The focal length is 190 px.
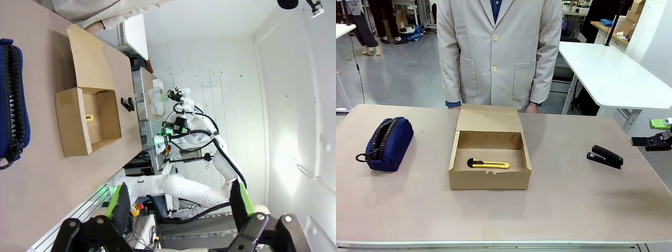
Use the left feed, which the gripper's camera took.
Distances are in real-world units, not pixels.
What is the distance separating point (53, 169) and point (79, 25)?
1.752 ft

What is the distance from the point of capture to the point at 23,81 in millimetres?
345

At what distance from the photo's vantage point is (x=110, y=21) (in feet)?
2.10

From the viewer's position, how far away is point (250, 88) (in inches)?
127.26

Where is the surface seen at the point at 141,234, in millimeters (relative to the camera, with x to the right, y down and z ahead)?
(-166, 660, 1051)

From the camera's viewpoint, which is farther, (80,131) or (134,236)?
(134,236)

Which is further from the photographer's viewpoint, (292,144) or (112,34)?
(292,144)

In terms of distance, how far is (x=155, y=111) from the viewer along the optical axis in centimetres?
223.9

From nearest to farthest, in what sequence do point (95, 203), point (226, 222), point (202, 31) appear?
1. point (95, 203)
2. point (202, 31)
3. point (226, 222)

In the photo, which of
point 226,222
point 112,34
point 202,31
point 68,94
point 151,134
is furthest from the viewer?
point 226,222

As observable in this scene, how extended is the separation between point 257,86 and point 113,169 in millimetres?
3232

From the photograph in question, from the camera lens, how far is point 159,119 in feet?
8.50

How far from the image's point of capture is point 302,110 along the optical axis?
75.72 inches

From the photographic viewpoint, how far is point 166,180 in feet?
3.22

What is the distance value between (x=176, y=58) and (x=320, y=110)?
251.1 centimetres

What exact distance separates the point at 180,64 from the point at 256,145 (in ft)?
6.88

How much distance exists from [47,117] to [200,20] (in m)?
2.63

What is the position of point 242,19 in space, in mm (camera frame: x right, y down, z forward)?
(1122, -1636, 2381)

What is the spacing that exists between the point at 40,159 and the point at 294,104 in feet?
8.70

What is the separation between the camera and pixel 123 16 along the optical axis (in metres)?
0.64

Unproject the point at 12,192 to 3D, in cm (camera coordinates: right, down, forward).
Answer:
(-32.0, 13.1, 27.9)

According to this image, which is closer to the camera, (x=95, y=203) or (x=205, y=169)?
(x=95, y=203)

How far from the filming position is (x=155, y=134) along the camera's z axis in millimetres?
2201
